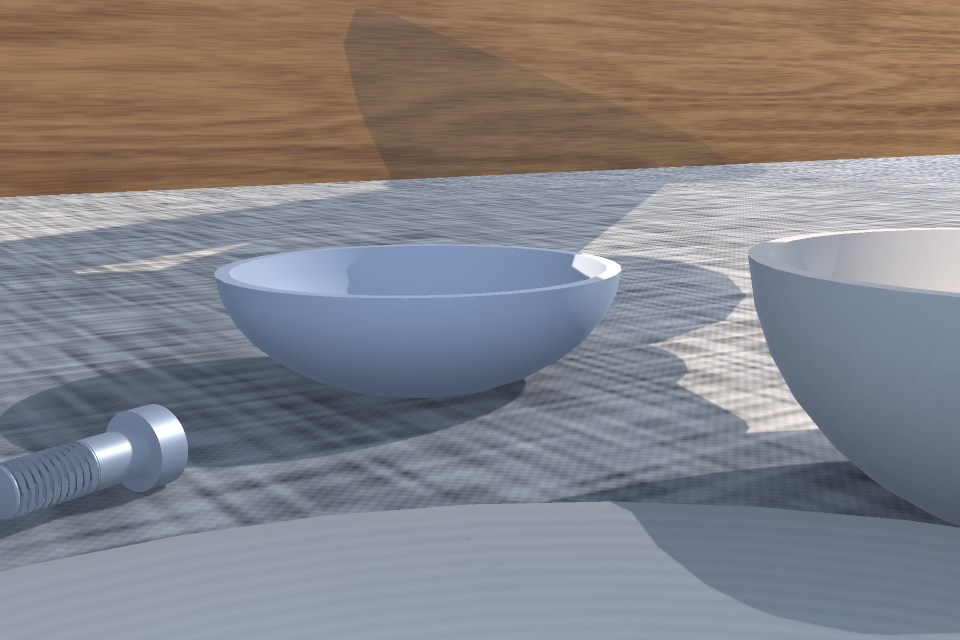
Pixel [6, 624] is less than 15 centimetres from camera, true?
yes
Guess how far the bolt at pixel [97, 462] is from the lens. No need to be exact. Write numbers in words.
seventeen centimetres
Is the bowl at pixel [418, 326] in excess of 11 centimetres from the lens?
yes
When you look at this photo, can you tell me which of the two, pixel [424, 502] or pixel [677, 523], is positioned farther away from the camera that took it?
pixel [424, 502]
In this image, which is closer: pixel [578, 155] or pixel [904, 438]?
pixel [904, 438]
Work out how far pixel [124, 583] is from the camera's viewpoint. No need to be exact. Write numbers in words.
eleven centimetres
Pixel [809, 601]: less than 20 centimetres from camera?
yes
